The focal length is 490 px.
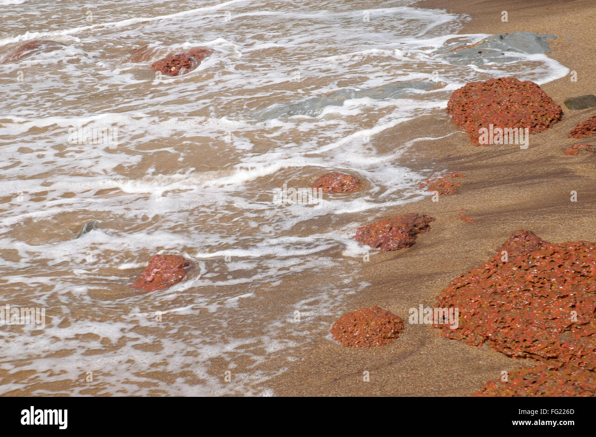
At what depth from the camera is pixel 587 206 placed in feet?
12.7

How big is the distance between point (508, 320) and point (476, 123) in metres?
3.71

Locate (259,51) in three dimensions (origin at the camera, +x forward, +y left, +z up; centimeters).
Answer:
(1056, 83, 361)

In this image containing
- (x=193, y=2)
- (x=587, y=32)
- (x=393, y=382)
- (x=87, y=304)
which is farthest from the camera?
(x=193, y=2)

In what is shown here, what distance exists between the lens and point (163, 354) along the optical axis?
125 inches

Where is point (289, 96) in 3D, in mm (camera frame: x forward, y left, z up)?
(7980, 132, 1992)

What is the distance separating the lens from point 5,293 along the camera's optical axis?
396 cm

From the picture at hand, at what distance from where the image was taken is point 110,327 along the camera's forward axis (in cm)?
350

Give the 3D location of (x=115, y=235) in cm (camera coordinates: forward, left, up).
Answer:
(496, 186, -17)

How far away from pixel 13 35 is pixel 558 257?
14.3 meters

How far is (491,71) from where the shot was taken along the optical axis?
26.4ft

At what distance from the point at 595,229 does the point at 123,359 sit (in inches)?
133

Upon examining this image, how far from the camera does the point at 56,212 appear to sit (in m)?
5.46

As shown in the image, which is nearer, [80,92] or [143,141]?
[143,141]

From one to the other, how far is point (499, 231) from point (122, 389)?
2.94 metres

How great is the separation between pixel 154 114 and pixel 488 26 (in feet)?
23.5

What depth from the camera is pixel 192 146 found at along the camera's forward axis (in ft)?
22.1

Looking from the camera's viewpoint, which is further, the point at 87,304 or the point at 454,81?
the point at 454,81

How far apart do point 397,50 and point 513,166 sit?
5204 mm

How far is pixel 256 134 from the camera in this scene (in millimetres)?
6949

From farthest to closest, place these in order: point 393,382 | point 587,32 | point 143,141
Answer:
point 587,32 → point 143,141 → point 393,382

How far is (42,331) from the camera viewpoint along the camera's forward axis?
347 cm

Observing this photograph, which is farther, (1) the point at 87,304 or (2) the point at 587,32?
(2) the point at 587,32
